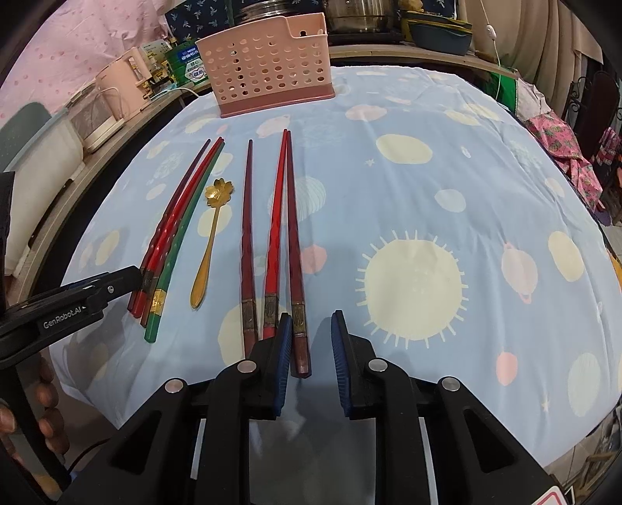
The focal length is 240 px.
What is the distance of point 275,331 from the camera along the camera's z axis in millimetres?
123

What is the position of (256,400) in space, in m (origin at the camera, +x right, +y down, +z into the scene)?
(-0.018, 0.044, 0.065)

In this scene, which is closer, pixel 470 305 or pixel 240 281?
pixel 470 305

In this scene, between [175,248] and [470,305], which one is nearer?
[470,305]

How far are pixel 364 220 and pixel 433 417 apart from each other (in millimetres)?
125

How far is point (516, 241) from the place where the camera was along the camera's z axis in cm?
12.7

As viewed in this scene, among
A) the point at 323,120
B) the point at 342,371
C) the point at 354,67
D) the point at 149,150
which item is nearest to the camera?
the point at 342,371

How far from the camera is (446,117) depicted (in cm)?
22.0

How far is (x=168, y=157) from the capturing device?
280mm

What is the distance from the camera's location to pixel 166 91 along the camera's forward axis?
576 mm

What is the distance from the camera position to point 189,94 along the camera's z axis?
22.34 inches

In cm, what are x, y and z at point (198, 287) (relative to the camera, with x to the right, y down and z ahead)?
(-7.7, 1.8, 14.9)

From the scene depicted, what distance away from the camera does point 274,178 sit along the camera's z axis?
0.650 feet

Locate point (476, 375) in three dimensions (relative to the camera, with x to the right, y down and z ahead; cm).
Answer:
(8.5, 6.0, 9.4)

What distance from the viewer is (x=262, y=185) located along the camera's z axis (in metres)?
0.196

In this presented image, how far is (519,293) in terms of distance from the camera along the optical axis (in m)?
0.110

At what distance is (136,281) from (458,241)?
23.1 cm

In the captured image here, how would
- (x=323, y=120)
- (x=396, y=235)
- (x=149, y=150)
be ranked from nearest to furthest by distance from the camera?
1. (x=396, y=235)
2. (x=323, y=120)
3. (x=149, y=150)

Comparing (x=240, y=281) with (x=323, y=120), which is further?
(x=323, y=120)

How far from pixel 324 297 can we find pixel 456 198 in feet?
0.407

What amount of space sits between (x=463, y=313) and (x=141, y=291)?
0.222 meters

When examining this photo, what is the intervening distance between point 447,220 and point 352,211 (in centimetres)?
6.8

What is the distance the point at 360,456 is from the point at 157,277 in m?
0.180
